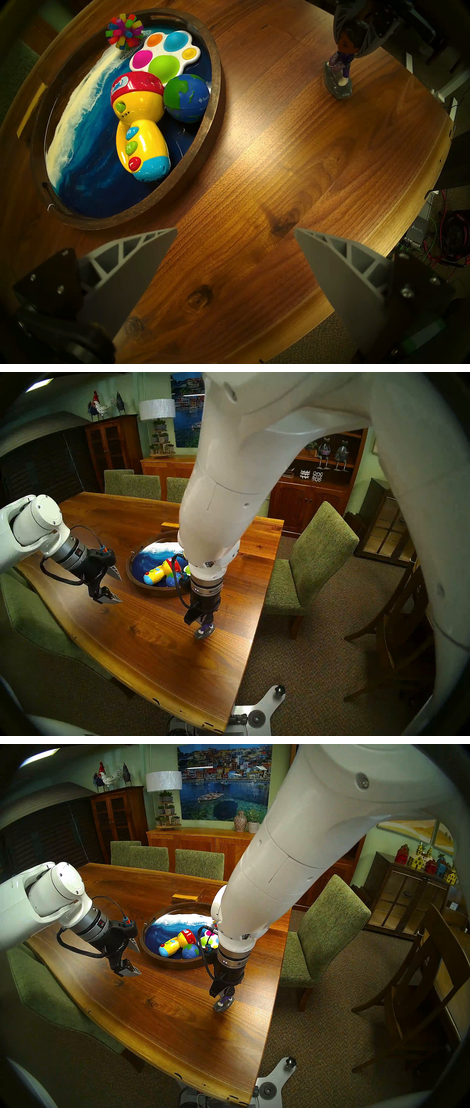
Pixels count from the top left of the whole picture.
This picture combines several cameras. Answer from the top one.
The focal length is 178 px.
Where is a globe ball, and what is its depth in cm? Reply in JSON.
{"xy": [187, 97], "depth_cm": 21.2}
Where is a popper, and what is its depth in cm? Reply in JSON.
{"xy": [165, 54], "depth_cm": 28.5}
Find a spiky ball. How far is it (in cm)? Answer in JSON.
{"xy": [124, 31], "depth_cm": 26.3}
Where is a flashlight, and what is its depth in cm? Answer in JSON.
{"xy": [138, 122], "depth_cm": 22.3}
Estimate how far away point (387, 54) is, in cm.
25.7
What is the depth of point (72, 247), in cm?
28.5
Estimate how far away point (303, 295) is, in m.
0.232
